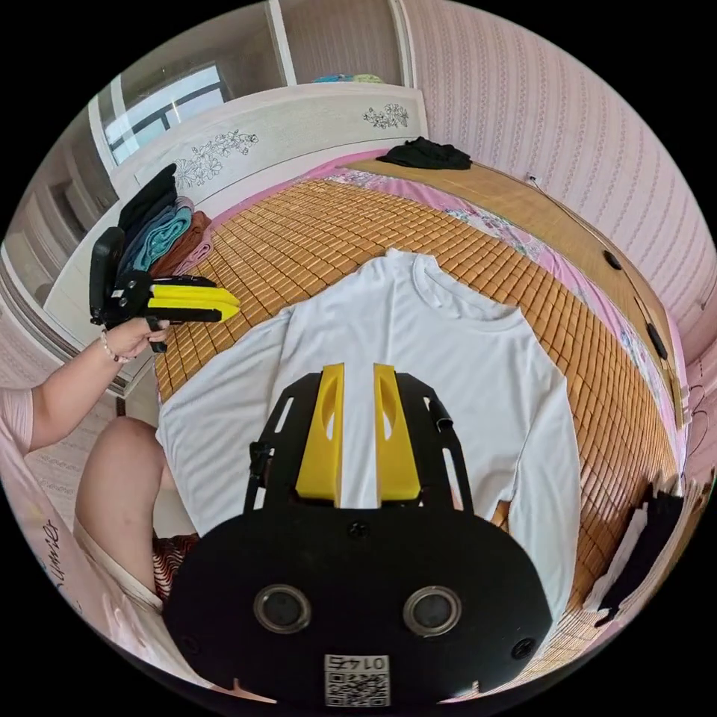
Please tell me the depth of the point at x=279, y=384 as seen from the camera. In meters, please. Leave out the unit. 0.304
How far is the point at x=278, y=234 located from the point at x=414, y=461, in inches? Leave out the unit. 26.4
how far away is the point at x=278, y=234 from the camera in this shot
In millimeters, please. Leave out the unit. 521
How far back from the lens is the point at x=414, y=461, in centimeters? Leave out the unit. 6.6
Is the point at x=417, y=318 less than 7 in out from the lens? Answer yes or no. No
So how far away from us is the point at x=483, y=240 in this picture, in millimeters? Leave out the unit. 445
